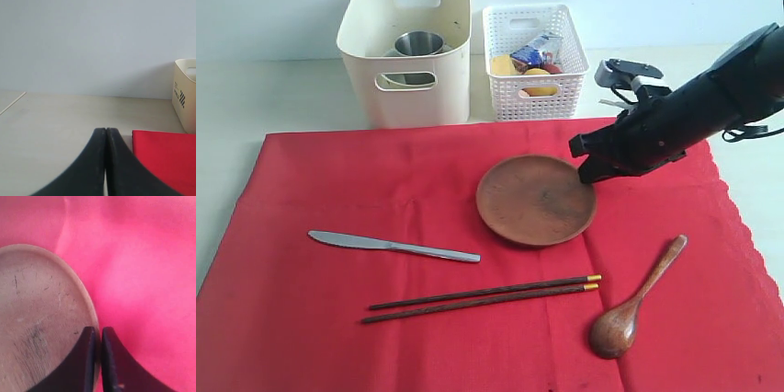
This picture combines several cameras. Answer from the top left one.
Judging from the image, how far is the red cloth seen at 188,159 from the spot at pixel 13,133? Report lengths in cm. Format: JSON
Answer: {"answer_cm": 39.0}
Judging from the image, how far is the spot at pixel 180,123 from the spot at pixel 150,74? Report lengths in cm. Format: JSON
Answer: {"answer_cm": 17.9}
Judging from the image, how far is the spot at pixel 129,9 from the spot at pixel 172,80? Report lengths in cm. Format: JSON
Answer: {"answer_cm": 25.6}
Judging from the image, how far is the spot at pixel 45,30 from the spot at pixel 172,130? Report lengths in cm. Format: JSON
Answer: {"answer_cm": 45.4}
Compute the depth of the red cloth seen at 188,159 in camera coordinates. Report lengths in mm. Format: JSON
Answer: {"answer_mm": 382}
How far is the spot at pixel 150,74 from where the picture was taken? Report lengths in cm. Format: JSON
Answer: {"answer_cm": 62.9}
